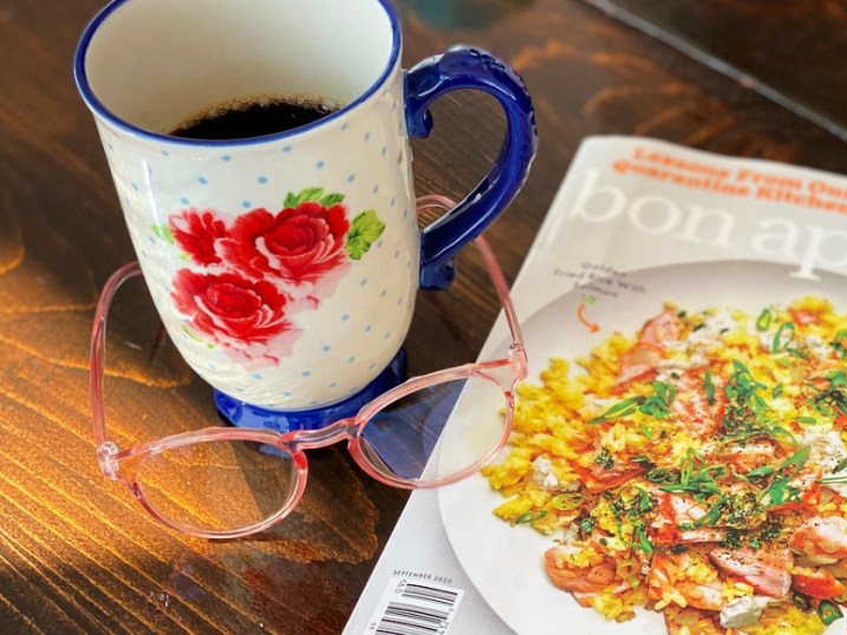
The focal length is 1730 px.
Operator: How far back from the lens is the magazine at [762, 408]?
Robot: 53.4cm
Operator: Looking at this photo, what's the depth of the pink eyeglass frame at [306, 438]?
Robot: 51.6cm
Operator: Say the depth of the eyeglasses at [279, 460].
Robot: 52.7cm
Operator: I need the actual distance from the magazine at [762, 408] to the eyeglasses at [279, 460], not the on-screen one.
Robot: 14.9cm
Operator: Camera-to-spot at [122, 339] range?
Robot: 56.4cm
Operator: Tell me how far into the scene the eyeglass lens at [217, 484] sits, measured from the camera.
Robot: 52.2cm
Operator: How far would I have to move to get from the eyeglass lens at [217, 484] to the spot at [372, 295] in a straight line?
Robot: 8.2cm
